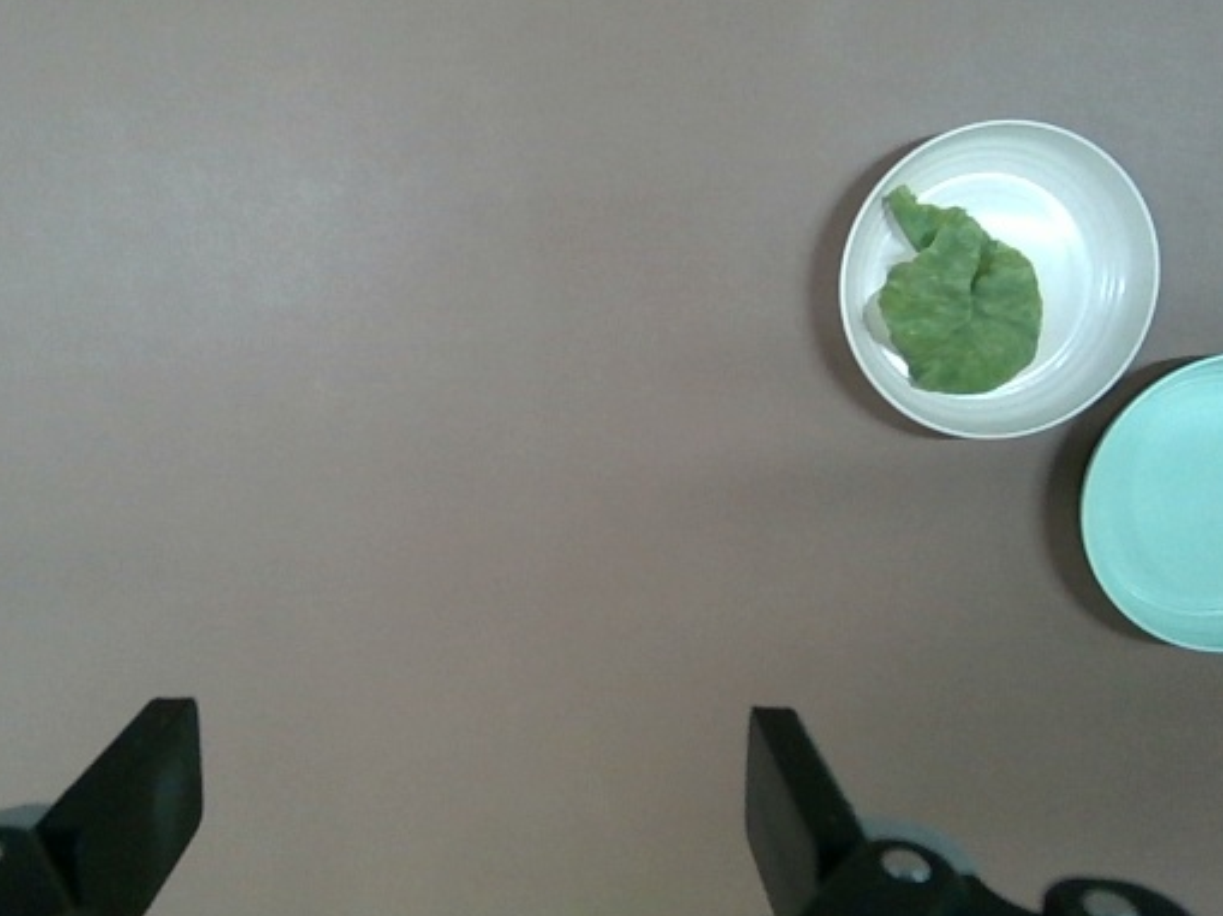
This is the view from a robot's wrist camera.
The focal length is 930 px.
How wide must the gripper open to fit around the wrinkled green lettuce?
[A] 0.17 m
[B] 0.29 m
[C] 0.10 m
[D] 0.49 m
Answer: C
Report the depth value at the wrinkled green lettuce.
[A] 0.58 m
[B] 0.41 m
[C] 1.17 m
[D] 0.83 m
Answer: A
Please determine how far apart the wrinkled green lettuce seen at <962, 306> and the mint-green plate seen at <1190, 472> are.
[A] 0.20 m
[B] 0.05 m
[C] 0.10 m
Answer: A
